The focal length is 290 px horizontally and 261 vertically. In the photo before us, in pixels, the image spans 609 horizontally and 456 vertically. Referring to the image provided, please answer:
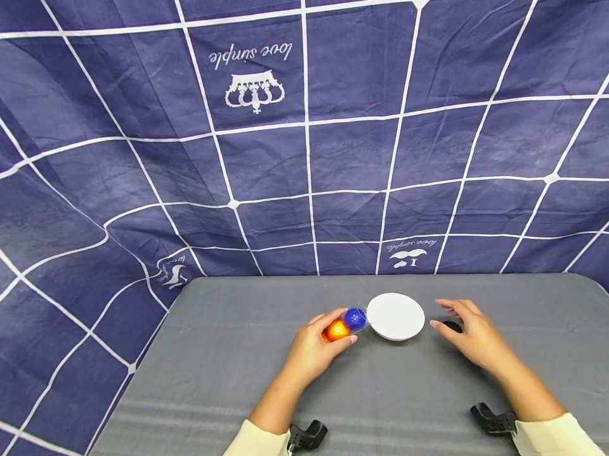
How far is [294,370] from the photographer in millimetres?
446

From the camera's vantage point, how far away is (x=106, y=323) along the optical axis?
544mm

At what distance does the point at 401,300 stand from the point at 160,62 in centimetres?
59.5

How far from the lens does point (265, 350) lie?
599 mm

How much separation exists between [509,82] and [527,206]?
0.276m

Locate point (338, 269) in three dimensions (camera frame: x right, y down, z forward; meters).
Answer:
(0.089, 0.119, 0.751)

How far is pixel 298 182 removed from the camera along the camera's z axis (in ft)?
1.809

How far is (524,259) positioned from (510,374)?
36.5cm

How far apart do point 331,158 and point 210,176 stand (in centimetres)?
21.9

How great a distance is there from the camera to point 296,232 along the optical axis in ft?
2.156

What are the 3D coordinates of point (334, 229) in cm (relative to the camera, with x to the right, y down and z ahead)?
(6.7, 0.4, 64.8)

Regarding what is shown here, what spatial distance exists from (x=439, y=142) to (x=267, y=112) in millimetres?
300

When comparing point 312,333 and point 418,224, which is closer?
point 312,333

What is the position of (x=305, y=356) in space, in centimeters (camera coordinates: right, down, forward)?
(0.1, 22.5, 45.9)

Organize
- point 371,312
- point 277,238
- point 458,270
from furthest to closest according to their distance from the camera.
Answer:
point 458,270 > point 277,238 > point 371,312

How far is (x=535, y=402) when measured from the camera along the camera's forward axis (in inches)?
14.62

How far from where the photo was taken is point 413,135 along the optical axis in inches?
18.97

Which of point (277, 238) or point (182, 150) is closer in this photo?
point (182, 150)

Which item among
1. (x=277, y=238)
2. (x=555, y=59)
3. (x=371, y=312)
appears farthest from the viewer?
(x=277, y=238)

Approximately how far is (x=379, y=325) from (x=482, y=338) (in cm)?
18.2

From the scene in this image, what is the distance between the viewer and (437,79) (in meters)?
0.428

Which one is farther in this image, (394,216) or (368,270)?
(368,270)

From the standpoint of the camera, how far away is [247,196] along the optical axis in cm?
57.0
